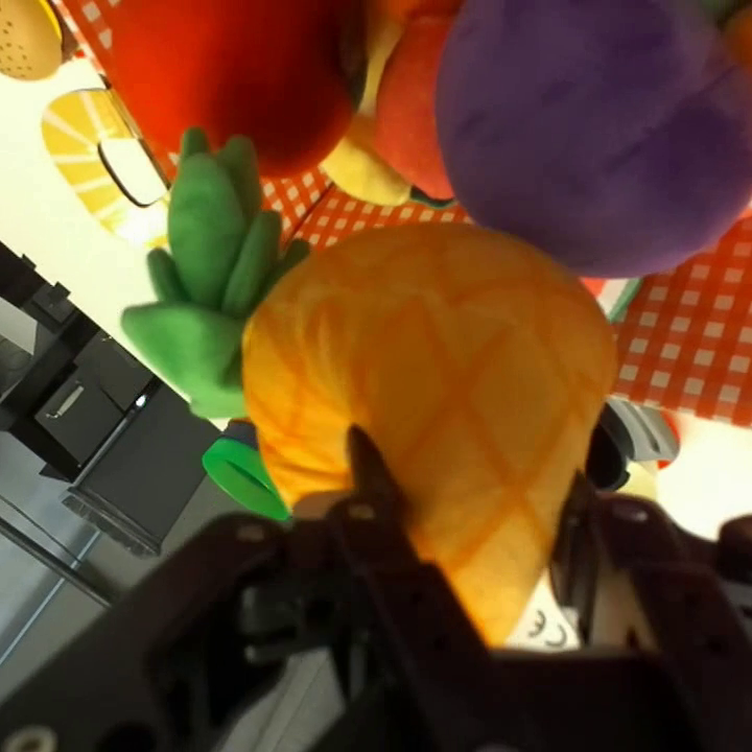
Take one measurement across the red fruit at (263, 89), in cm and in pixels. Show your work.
True size ≈ 7.2 cm
Opposite edges: (116, 89), (361, 89)
Apparent size = 361 − 116 = 245 px
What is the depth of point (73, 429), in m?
2.34
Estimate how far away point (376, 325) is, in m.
0.15
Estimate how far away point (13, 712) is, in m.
0.09
